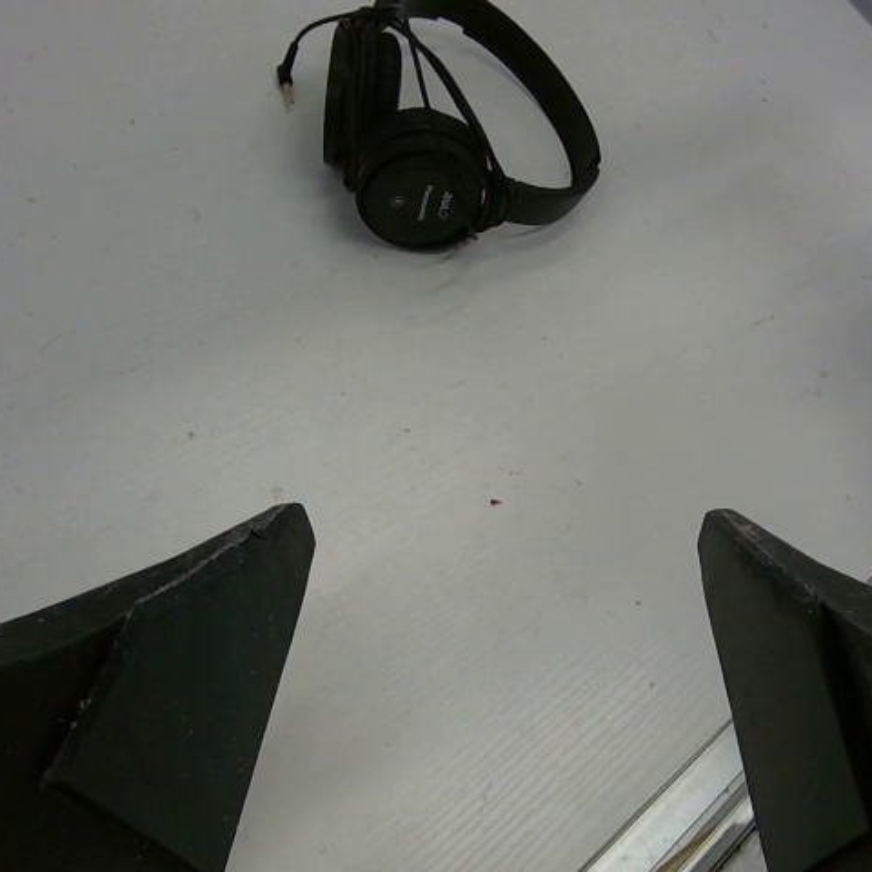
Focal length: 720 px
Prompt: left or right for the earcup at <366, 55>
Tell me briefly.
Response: Looks like left.

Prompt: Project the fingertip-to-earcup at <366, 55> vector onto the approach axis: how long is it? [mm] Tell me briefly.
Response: 278 mm ahead.

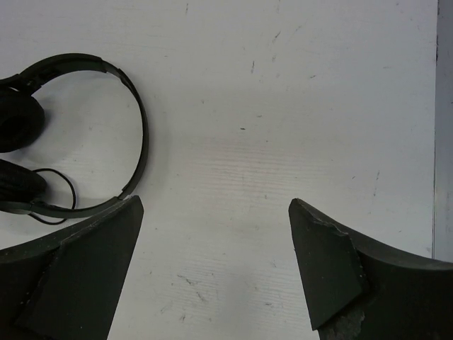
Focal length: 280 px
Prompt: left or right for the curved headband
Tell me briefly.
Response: Looks like left.

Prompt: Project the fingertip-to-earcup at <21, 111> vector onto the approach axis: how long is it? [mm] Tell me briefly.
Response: 137 mm ahead.

